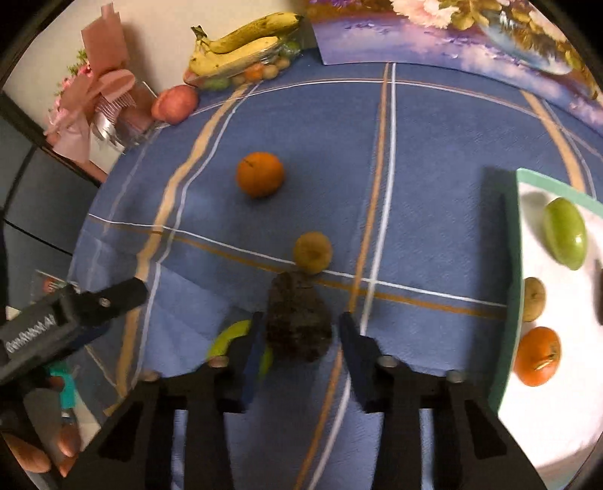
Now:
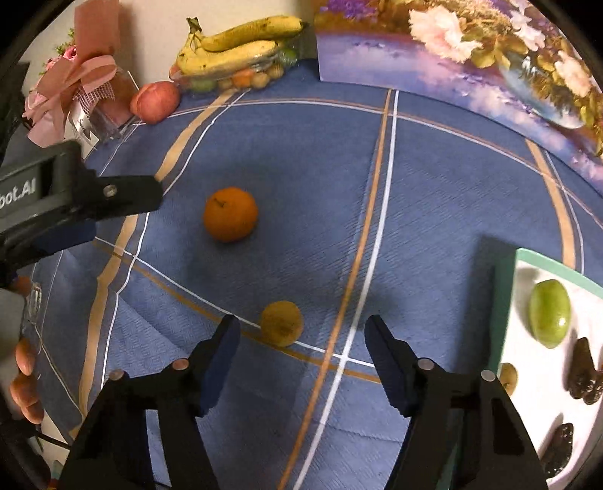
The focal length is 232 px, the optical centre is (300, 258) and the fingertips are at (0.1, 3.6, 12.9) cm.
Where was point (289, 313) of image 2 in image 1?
[319, 240]
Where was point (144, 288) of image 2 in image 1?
[184, 252]
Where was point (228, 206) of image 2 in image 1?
[257, 164]
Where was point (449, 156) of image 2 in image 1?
[446, 108]
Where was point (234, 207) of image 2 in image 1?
[262, 165]
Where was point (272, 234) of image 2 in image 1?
[297, 185]
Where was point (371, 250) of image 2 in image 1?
[385, 187]
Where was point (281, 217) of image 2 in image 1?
[303, 171]
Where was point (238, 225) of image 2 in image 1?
[267, 179]
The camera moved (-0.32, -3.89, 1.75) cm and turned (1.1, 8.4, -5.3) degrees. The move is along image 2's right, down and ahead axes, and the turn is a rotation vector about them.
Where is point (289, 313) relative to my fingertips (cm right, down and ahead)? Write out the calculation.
Same point in image 1: (319, 240)
Lens distortion: small
Without the rotation = (319, 240) rotated by (-1.1, -8.4, 5.3) degrees = (286, 245)
Shift in y = 245 - 313 = -68 px
Pixels from centre = 245 - 258 = -13 px
Depth = (focal length * move down - pixels from centre * move ahead) / shift = (232 * (-3.89) - (-13) * 1.75) / (-68) = (-902.48 - (-22.75)) / (-68) = -879.73 / (-68) = 12.9 cm
Right of the camera = (x - centre x) * depth / focal length = (289 - 300) * 12.9 / 232 = -0.6 cm
Down from the camera = (y - centre y) * depth / focal length = (313 - 258) * 12.9 / 232 = 3.1 cm
From the fingertips = (right, down, depth) - fingertips = (-0.6, 3.1, 12.9) - (0.1, 3.6, 12.9) = (-0.7, -0.5, 0.0) cm
Would closing now pinch that exact spot? yes
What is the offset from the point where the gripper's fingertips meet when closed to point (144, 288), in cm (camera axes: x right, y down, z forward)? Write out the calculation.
Same point in image 1: (184, 252)
Lens distortion: too large to triangulate
Depth by eye ≈ 16.7 cm
Right of the camera ≈ -13.5 cm
Down from the camera ≈ 2.6 cm
From the fingertips = (right, down, depth) - fingertips = (-13.5, 2.6, 16.7) - (0.1, 3.6, 12.9) = (-13.6, -1.0, 3.8) cm
Would closing now pinch that exact spot? no
